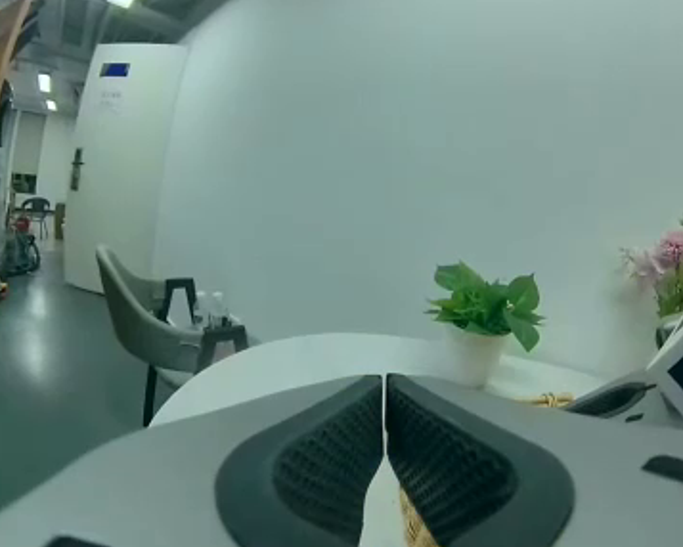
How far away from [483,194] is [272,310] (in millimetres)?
817

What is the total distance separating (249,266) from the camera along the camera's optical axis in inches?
45.54

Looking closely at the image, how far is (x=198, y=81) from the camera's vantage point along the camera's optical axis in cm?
156.5

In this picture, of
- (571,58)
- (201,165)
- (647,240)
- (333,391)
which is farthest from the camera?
(201,165)

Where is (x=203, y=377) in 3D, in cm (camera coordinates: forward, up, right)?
(38.3, -14.5, -19.0)

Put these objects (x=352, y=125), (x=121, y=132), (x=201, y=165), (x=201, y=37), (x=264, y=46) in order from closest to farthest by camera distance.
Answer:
(x=352, y=125) < (x=264, y=46) < (x=201, y=165) < (x=201, y=37) < (x=121, y=132)

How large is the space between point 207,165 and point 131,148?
1094 millimetres

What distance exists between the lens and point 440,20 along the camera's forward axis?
1.871 feet

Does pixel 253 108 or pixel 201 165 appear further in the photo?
pixel 201 165

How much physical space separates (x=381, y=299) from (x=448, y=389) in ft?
2.190

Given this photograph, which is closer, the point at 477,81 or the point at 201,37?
the point at 477,81

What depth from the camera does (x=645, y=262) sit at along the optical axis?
0.977 feet

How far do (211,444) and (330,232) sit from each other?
81.2cm

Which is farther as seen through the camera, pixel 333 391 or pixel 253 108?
pixel 253 108

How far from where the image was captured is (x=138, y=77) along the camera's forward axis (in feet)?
5.801

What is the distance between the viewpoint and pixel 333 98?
827mm

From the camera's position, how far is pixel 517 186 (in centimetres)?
51.3

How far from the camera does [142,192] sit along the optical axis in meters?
1.956

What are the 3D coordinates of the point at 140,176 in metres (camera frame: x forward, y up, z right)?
(1.932, 0.682, -1.536)

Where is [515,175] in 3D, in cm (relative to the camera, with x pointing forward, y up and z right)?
(51.3, 20.3, 36.2)

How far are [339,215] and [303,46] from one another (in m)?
0.712

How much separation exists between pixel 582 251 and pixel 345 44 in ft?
3.037

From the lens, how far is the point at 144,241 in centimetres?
203.4
